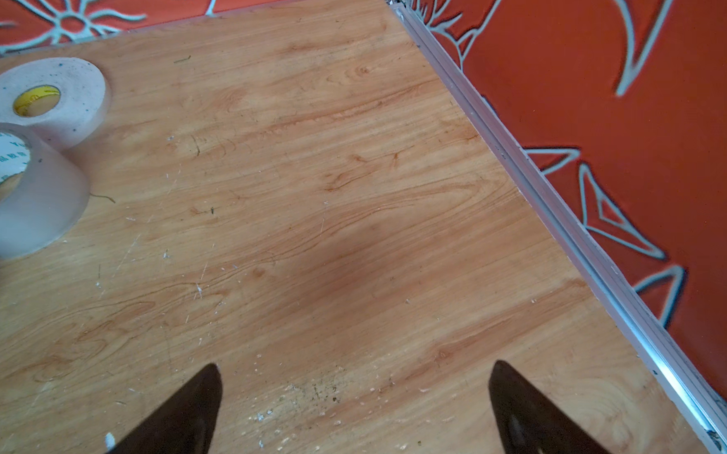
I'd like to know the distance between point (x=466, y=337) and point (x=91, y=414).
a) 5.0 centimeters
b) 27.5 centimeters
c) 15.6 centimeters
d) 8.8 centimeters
b
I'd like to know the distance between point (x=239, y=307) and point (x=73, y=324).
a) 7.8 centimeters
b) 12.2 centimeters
b
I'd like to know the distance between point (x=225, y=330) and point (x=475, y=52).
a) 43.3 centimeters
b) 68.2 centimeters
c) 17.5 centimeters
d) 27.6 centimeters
a
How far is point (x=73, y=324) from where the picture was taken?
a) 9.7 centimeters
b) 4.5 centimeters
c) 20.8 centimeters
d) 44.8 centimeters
c
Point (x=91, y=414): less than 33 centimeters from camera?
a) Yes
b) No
a
